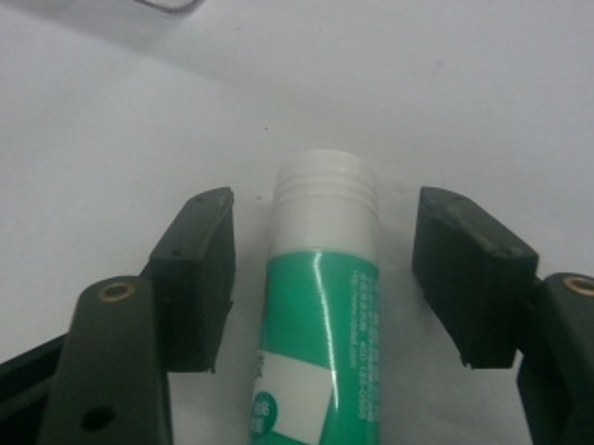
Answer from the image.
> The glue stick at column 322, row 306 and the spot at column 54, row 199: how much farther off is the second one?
1.5 inches
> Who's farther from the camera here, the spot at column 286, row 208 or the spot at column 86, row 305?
the spot at column 286, row 208
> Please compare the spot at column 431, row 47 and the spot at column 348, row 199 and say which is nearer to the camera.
the spot at column 348, row 199
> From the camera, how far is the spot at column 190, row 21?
5.9 inches
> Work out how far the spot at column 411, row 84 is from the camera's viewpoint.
5.4 inches
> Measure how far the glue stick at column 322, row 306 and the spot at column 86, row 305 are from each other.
1.6 inches
